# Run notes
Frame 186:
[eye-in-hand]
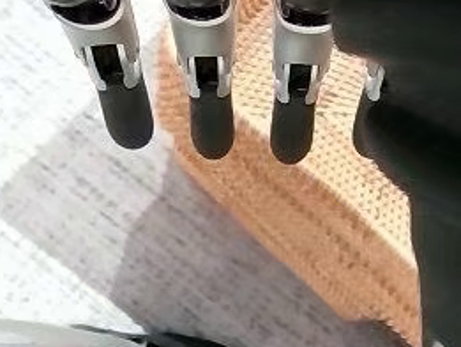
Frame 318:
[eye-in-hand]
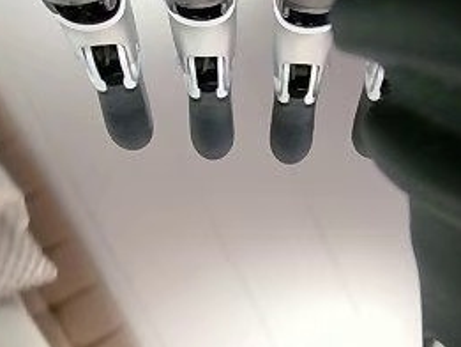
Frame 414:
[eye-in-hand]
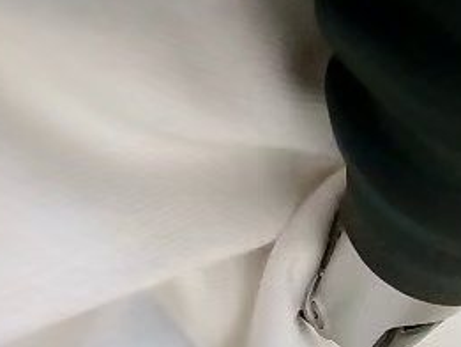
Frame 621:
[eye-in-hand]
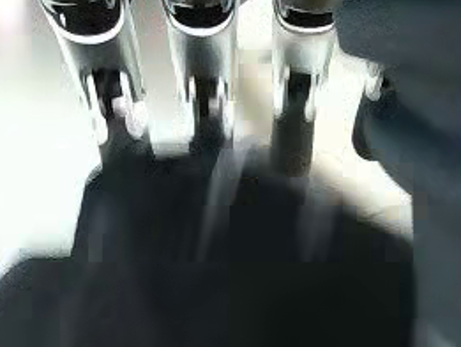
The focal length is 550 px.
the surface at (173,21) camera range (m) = 0.134
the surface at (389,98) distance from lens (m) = 0.064
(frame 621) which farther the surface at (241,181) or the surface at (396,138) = surface at (241,181)
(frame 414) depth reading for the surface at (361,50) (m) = 0.066
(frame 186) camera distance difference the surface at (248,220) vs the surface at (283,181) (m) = 0.136
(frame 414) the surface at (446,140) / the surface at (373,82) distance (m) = 0.011
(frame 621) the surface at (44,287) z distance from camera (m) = 0.120
